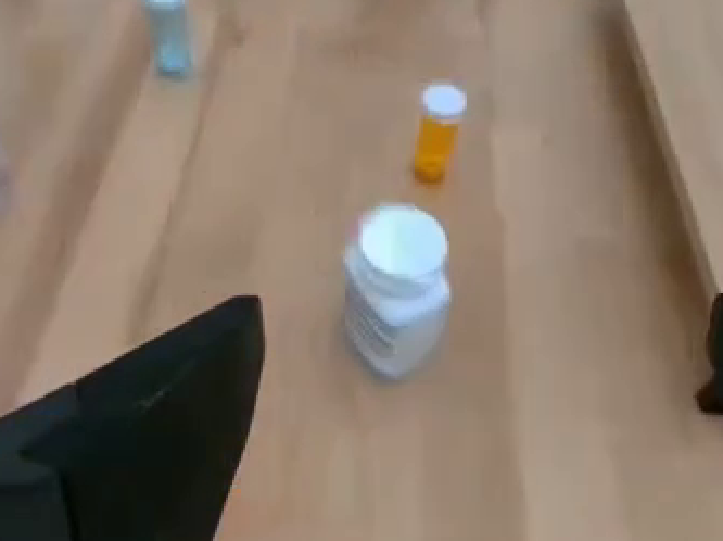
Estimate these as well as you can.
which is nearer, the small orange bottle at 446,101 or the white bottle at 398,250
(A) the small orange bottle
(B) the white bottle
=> (B)
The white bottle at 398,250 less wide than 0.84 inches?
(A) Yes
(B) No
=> (B)
